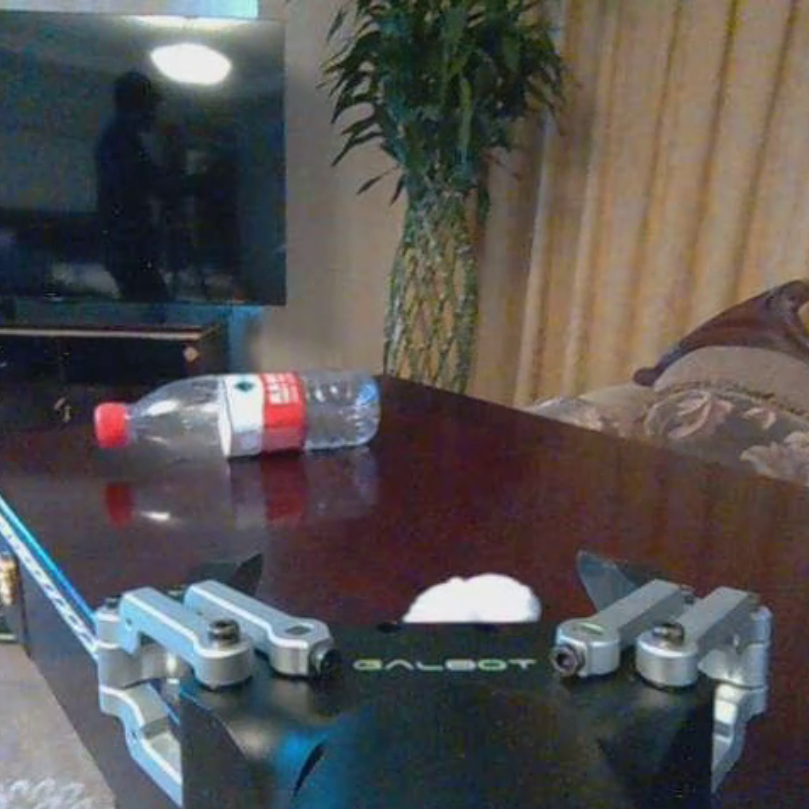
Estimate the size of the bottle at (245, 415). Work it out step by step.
Actual size ~ 20.6 cm
Edge pixels: (95, 420), (378, 411)
Size in the image = sqrt((378 - 95)**2 + (420 - 411)**2) = 283 px
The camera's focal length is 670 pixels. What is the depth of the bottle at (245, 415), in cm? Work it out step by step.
Depth = focal length * actual size / size in the image = 670 * 20.6 / 283 = 48.8 cm
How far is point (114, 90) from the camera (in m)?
2.175
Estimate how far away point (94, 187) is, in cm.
224.4
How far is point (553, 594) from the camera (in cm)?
32.9
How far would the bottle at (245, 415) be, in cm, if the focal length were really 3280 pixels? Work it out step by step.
Depth = focal length * actual size / size in the image = 3280 * 20.6 / 283 = 238.8 cm
